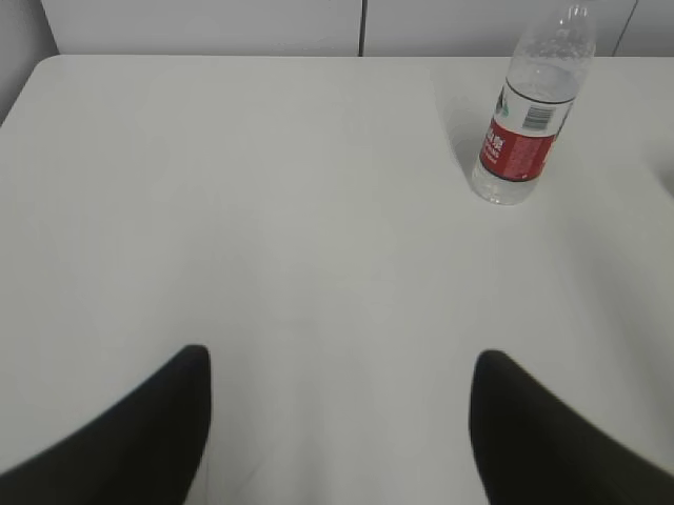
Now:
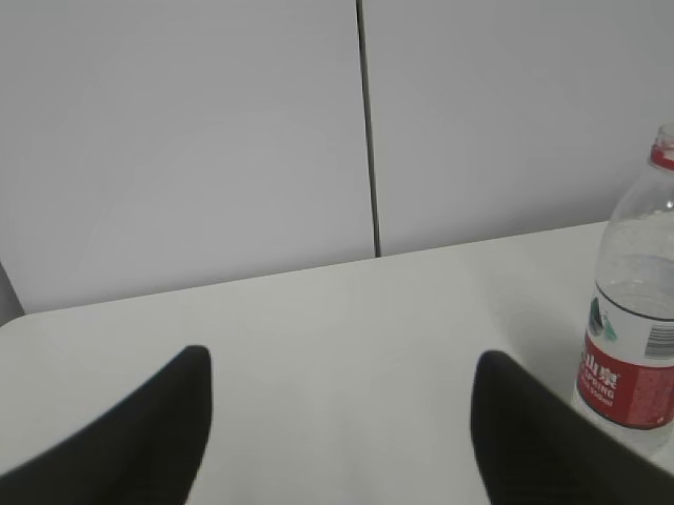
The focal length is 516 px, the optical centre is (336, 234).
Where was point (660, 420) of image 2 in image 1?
[524, 176]
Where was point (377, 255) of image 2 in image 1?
[360, 54]
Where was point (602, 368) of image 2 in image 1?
[496, 137]
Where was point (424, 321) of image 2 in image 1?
[387, 108]
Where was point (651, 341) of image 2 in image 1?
[528, 116]
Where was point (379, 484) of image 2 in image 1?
[335, 196]
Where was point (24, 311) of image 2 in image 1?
[58, 50]
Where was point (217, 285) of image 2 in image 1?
[223, 57]
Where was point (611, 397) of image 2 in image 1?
[496, 157]
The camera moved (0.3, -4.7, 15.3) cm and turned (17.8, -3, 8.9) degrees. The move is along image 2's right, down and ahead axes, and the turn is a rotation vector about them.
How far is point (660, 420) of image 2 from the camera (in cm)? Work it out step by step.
Same point in image 1: (524, 176)
Lens distortion: small
Without the rotation = (524, 176) rotated by (-17.8, 3, -8.9) degrees = (557, 306)
Shift in y = 306 - 420 = -114 px
Pixels from centre = 306 - 234 = 72 px
Depth = (focal length · move down - pixels from centre · move ahead) / shift = (516 · (-4.7) - 72 · 15.3) / (-114) = (-2425.2 - 1101.6) / (-114) = -3526.8 / (-114) = 30.9 cm
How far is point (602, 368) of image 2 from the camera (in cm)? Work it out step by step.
Same point in image 1: (496, 137)
Lens distortion: small
Without the rotation = (496, 137) rotated by (-17.8, 3, -8.9) degrees = (519, 272)
Shift in y = 272 - 368 = -96 px
Pixels from centre = 272 - 234 = 38 px
Depth = (focal length · move down - pixels from centre · move ahead) / shift = (516 · (-4.7) - 38 · 15.3) / (-96) = (-2425.2 - 581.4) / (-96) = -3006.6 / (-96) = 31.3 cm
